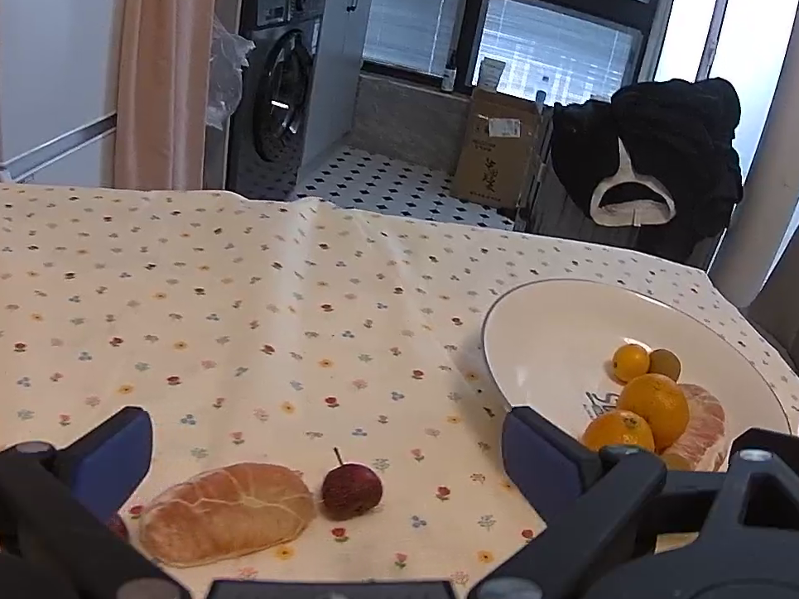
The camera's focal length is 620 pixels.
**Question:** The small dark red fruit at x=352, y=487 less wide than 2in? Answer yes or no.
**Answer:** yes

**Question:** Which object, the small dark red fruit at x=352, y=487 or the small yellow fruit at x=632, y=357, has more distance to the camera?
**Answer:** small yellow fruit

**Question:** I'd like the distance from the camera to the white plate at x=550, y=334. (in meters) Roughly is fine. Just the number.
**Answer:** 0.37

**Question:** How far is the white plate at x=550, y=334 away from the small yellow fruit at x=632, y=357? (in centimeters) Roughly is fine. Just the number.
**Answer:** 6

